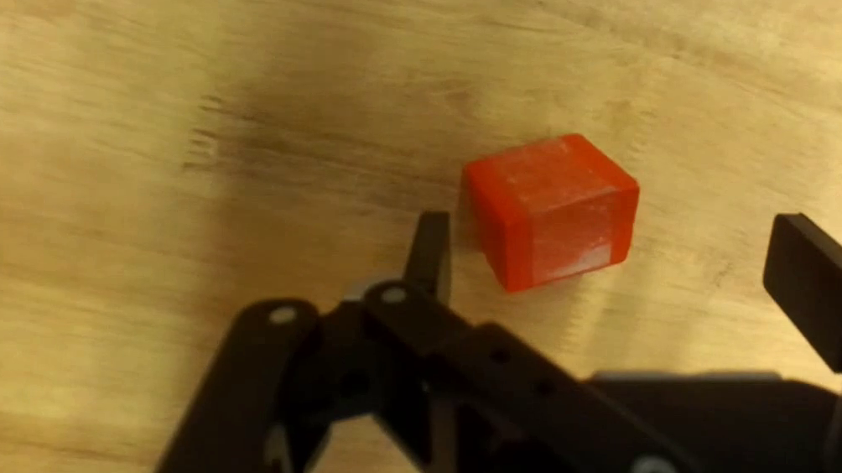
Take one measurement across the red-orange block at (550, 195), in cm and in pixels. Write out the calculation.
Physical span ~ 4.3 cm
Opposite edges: (536, 142), (573, 275)
Span in the image = sqrt((573 - 536)**2 + (275 - 142)**2) = 138 px
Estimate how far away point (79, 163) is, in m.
0.17
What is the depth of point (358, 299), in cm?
12.2
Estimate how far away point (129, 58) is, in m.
0.17
